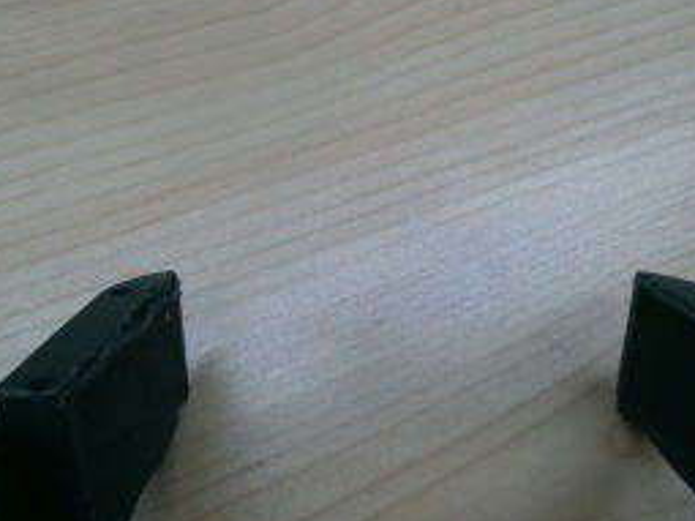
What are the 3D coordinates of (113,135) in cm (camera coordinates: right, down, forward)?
(-5.2, -2.8, 13.2)

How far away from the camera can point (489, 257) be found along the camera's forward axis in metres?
0.117

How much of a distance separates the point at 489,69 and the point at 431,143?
2.8 centimetres

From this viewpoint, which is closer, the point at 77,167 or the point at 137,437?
the point at 137,437

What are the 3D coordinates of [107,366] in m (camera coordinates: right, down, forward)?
(-0.027, 0.012, 0.067)

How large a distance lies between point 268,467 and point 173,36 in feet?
0.355

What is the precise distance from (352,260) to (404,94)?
0.046m

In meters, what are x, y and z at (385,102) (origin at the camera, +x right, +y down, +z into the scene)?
(0.009, -0.036, 0.137)

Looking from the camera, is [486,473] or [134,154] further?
[134,154]

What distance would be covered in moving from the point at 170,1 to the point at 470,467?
13.5 centimetres

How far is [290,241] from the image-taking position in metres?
0.118

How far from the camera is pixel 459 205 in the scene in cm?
12.3

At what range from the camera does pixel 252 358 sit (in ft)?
0.347

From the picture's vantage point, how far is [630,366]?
8.8 centimetres

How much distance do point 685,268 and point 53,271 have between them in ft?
0.406

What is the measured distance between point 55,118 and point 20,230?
30mm

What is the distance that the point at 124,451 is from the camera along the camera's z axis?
0.070m

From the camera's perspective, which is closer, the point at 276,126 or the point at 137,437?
the point at 137,437

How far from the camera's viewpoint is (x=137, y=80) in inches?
5.54

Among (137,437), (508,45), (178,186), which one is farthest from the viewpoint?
(508,45)

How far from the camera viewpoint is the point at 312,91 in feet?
0.456

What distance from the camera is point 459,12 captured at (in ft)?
0.503

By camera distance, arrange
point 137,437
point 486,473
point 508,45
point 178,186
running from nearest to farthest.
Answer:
point 137,437 < point 486,473 < point 178,186 < point 508,45
